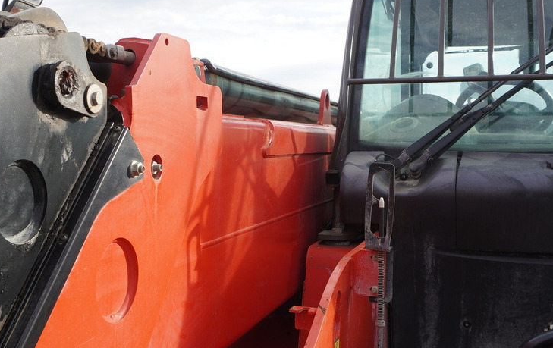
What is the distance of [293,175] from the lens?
301 cm

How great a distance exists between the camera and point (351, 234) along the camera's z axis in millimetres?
2837

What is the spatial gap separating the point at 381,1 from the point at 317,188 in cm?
94

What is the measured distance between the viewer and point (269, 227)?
2.75 metres

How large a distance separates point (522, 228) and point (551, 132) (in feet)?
1.49

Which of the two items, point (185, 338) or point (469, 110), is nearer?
point (185, 338)

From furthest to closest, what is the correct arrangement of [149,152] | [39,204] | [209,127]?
[209,127] > [149,152] > [39,204]

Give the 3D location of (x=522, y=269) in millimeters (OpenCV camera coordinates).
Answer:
(893, 346, 2601)

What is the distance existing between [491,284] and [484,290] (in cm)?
4

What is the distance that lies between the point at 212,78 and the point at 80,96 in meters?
1.12

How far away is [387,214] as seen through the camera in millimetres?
2315

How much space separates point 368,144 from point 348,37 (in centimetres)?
47

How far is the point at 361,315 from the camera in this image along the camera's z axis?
2.54m

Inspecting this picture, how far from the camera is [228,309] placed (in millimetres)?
2445

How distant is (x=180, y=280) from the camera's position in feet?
6.84

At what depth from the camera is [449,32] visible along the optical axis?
9.54 ft

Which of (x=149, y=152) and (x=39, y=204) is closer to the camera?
(x=39, y=204)

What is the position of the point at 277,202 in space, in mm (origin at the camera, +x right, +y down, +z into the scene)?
(2, 115, 2814)

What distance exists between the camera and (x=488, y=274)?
8.59 feet

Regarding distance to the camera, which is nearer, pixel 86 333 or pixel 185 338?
pixel 86 333

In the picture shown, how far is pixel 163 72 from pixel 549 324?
1539 millimetres

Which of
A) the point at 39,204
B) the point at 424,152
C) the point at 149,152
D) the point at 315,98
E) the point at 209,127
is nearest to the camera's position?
the point at 39,204

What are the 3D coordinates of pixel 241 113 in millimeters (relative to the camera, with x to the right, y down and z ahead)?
(-169, -293, 3337)
